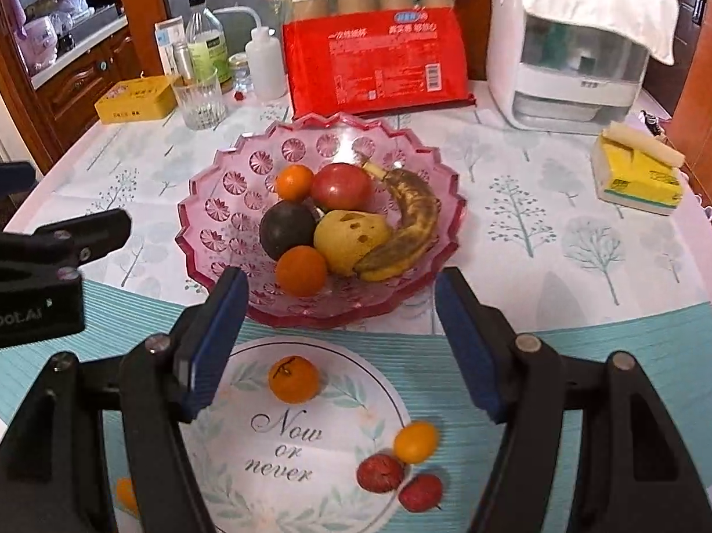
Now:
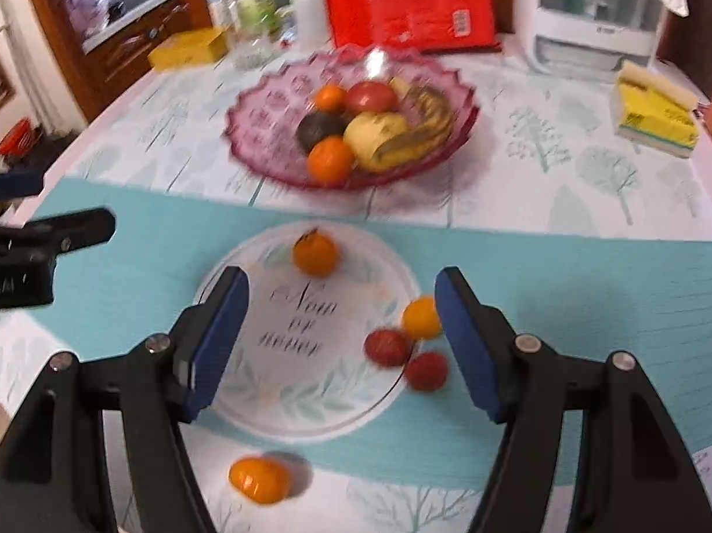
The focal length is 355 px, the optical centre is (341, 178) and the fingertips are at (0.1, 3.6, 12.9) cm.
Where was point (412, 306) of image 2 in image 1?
[403, 432]
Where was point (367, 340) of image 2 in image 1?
[359, 466]
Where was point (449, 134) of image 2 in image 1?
[435, 238]
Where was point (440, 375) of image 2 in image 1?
[435, 495]
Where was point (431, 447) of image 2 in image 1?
out of view
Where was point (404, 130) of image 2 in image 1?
[385, 237]
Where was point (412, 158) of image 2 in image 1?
[396, 274]
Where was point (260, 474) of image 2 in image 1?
out of view
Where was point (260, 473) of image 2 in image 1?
out of view
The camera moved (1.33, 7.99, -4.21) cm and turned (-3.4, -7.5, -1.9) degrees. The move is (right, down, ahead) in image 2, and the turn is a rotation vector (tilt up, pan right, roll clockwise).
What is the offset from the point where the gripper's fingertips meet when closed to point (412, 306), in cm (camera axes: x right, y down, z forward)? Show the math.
Same point in image 1: (403, 432)
Lens distortion: too large to triangulate
Depth by eye: about 24.7 cm
Right of the camera: about 5.3 cm
Down from the camera: about 9.4 cm
Offset = (right, down, depth) - fingertips = (5.3, 9.4, 24.7) - (0.1, 3.6, 12.9) = (5.2, 5.8, 11.8) cm
Would the fingertips close on that exact spot? no
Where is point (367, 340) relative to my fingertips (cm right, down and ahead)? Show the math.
Same point in image 1: (359, 466)
Lens distortion: too large to triangulate
Depth by eye: about 23.7 cm
Right of the camera: about 1.9 cm
Down from the camera: about 11.7 cm
Offset = (right, down, depth) - fingertips = (1.9, 11.7, 23.7) - (0.1, 3.6, 12.9) = (1.8, 8.1, 10.8) cm
Would the fingertips close on that exact spot? no
